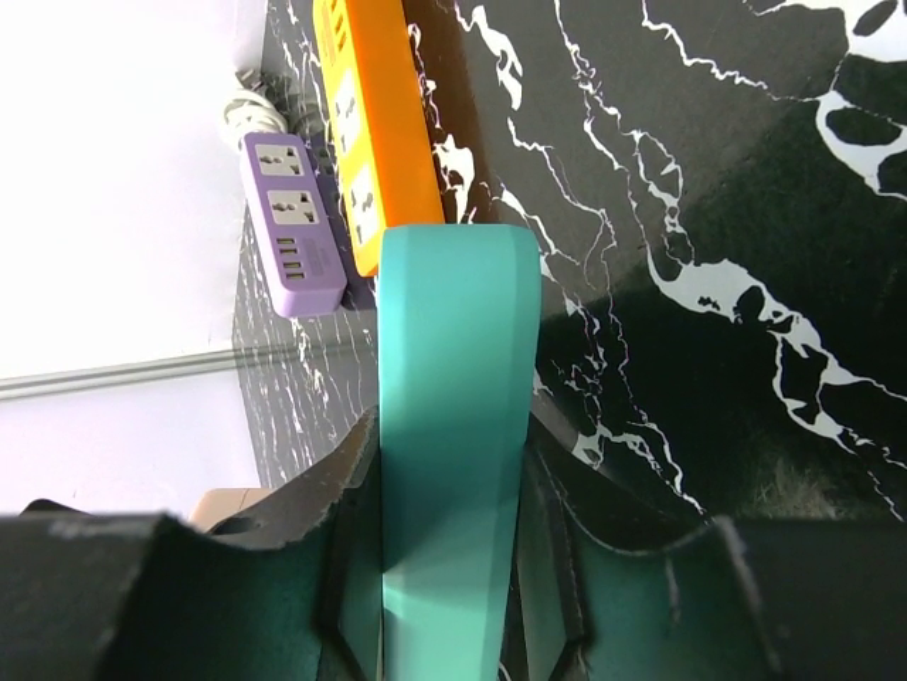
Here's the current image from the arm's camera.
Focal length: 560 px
Query: in the image, relative to the purple power strip at <301, 258>, is the teal block at <461, 284> left or right?
Result: right
Query: If the robot picked up the orange power strip at <386, 163> and set it down at the purple power strip at <301, 258>, would the object move farther from the camera or closer to the camera?
Result: farther
Query: Answer down or up: on screen, which way is the teal block at <461, 284> from the orange power strip at <386, 163>?
Result: down
Query: Does the purple power strip at <301, 258> measure less than 0.1 m in width? Write 1 for yes and 0 for no.
Result: 1
Query: Would you say the orange power strip at <386, 163> is closer to the viewer than the teal block at <461, 284>, or farther from the viewer?
Result: farther
